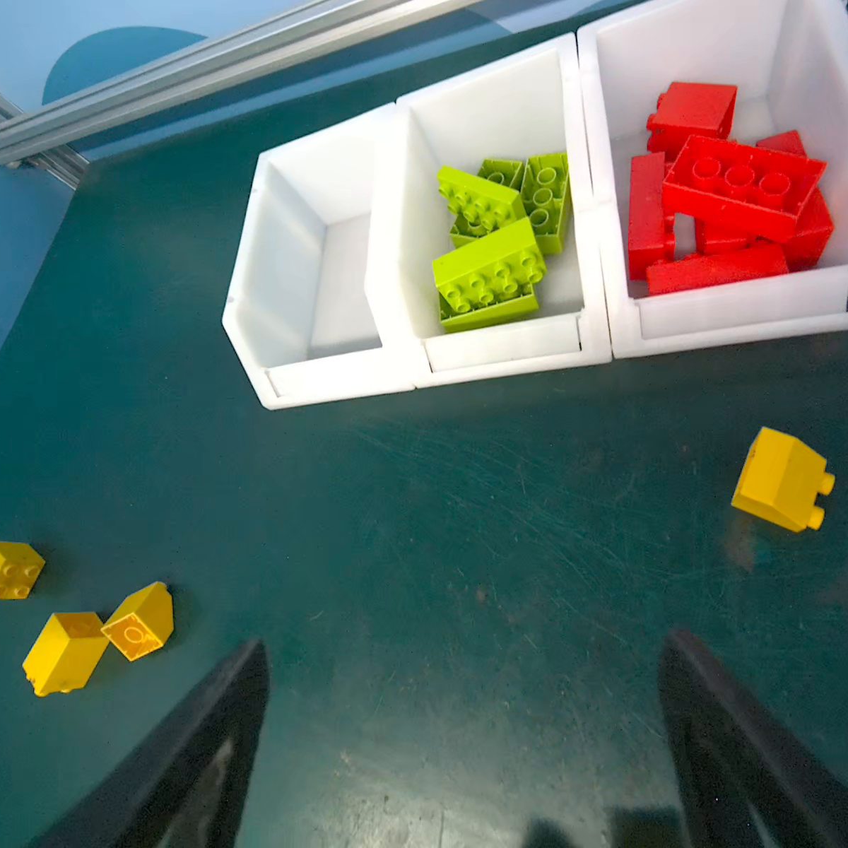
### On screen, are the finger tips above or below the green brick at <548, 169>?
The finger tips appear below the green brick at <548, 169> in the photo.

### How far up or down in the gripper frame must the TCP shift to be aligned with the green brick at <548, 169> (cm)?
It's 7.9 centimeters up.

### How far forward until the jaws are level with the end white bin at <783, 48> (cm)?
Something like 26.5 centimeters.

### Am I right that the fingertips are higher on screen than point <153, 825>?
Yes.

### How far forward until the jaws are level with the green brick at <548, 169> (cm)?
Something like 29.6 centimeters.

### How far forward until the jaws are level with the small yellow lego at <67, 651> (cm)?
Something like 16.9 centimeters.

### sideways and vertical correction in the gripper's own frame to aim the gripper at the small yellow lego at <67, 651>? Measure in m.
Go 0.275 meters left and 0.213 meters down.

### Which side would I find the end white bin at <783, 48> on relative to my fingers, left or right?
Easy: right.

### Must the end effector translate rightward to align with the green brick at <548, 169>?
Yes.

